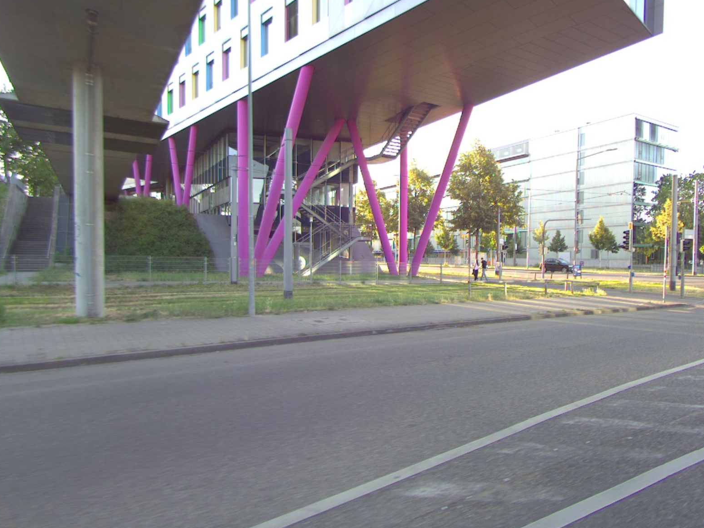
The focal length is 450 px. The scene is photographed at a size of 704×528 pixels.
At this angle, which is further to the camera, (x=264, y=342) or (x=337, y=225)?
(x=337, y=225)

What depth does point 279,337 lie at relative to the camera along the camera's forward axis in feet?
29.9

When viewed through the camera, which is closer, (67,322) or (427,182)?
(67,322)

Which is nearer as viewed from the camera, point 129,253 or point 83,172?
point 83,172

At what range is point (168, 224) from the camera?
35.4 m

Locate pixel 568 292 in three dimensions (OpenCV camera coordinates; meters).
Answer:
(10.25, 1.28, 20.71)

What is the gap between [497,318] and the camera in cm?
1276

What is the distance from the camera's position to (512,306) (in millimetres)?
14946

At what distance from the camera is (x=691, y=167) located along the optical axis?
72.7m

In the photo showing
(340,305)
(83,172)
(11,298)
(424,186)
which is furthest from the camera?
(424,186)

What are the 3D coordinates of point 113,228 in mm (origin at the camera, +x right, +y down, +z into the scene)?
(-17536, -2477, 33359)

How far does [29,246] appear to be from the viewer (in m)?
32.1

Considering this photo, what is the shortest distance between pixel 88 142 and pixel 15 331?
4.53 metres

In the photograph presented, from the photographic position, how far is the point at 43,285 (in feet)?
64.7

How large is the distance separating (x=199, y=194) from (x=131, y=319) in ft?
128

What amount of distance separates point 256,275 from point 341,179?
15.8 meters

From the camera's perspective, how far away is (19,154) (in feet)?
154

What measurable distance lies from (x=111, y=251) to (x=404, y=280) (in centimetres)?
2026

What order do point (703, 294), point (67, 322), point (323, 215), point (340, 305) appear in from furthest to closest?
point (323, 215), point (703, 294), point (340, 305), point (67, 322)

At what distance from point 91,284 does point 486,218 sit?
37.7m

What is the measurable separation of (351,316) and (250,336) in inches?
142

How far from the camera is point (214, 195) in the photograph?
42.0 metres

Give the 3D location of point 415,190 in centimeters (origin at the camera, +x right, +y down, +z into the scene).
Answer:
(782, -861, 5456)
